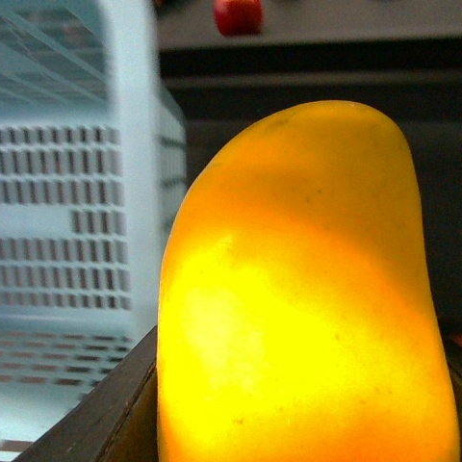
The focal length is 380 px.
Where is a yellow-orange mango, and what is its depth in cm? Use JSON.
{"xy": [301, 309], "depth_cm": 6.4}
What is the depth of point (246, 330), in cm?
6.4
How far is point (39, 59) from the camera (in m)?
0.235
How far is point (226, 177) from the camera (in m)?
0.074
